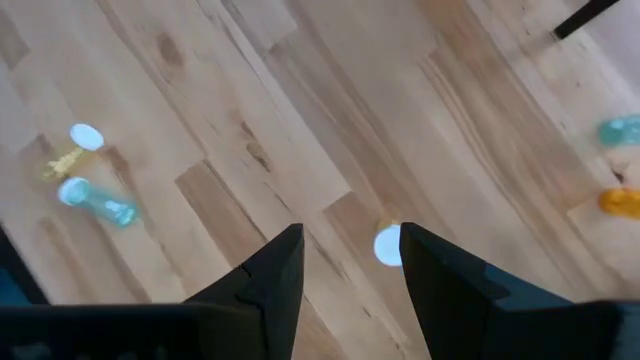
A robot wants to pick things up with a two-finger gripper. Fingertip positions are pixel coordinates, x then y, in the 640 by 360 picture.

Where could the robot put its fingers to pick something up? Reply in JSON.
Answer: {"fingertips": [[89, 104], [105, 172]]}

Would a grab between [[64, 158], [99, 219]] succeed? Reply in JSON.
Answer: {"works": false, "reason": "slips"}

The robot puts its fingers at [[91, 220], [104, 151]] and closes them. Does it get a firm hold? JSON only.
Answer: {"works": false, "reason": "slips"}

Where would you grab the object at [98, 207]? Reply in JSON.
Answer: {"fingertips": [[67, 175], [128, 198]]}

